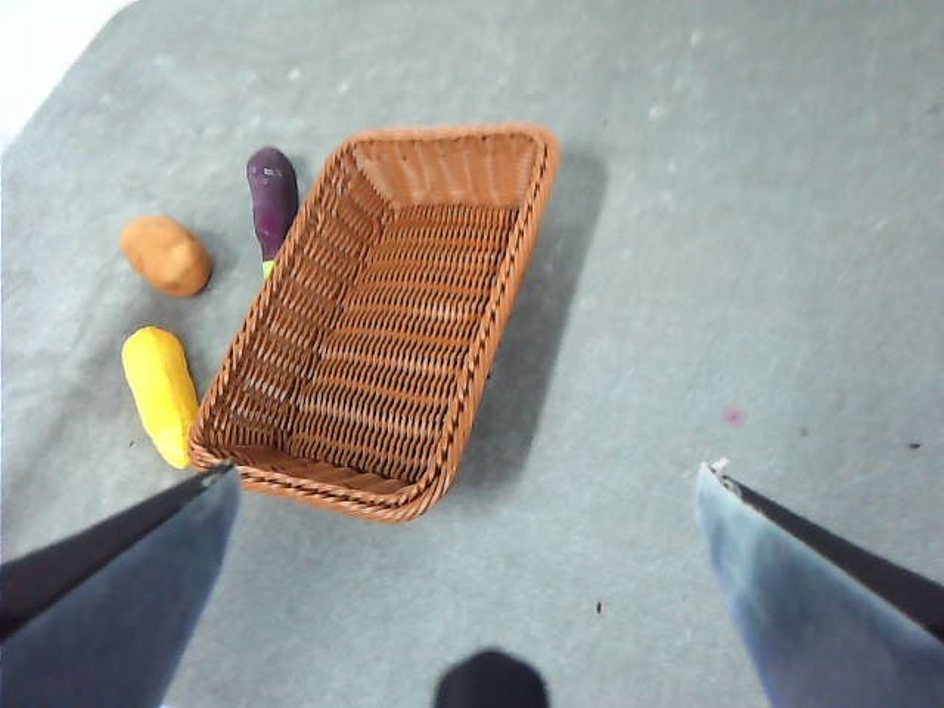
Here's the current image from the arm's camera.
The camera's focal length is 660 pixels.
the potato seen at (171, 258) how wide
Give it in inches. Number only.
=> 2.1
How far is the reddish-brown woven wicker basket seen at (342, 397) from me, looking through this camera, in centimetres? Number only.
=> 46.2
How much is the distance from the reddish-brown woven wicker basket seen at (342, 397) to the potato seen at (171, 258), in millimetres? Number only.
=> 212
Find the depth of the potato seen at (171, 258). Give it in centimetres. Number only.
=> 55.1
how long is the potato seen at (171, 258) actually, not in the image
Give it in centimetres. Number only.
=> 8.1
